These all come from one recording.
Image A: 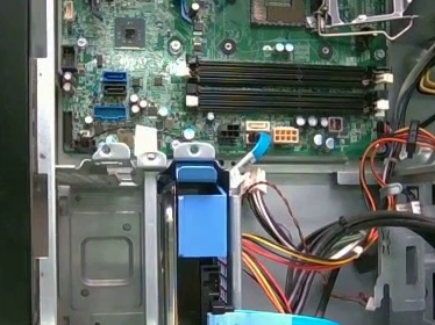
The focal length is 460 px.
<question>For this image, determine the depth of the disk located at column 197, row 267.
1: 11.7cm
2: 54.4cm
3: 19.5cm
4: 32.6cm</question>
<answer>3</answer>
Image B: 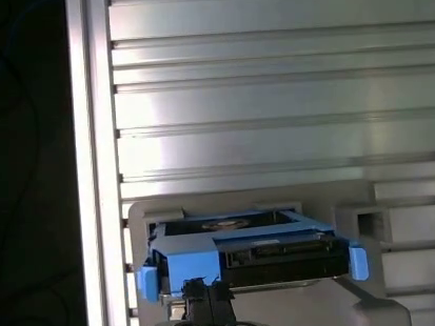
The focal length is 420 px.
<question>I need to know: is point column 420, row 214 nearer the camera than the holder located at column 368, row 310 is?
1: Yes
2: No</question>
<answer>2</answer>
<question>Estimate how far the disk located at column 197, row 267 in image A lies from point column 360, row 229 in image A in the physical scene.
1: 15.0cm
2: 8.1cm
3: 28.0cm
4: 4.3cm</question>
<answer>1</answer>
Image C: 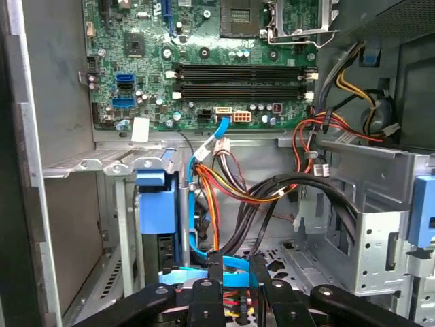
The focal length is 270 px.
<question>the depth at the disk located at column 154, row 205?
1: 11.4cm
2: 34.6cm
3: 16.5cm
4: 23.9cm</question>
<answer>3</answer>
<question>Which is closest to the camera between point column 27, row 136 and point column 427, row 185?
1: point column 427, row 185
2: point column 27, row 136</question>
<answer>2</answer>
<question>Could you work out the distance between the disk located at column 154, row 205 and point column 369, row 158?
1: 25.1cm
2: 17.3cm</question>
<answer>2</answer>
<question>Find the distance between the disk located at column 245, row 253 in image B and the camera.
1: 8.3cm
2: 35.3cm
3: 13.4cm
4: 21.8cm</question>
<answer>4</answer>
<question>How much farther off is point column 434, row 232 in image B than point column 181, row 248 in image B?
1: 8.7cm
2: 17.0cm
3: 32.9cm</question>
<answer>2</answer>
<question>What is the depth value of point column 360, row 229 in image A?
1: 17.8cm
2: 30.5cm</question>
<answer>2</answer>
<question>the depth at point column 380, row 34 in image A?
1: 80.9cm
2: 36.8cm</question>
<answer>2</answer>
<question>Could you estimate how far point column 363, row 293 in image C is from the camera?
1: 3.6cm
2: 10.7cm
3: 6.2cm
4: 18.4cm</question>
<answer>4</answer>
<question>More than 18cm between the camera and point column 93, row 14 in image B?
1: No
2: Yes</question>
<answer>2</answer>
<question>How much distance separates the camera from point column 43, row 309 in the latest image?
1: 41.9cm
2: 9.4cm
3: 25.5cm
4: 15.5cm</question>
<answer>4</answer>
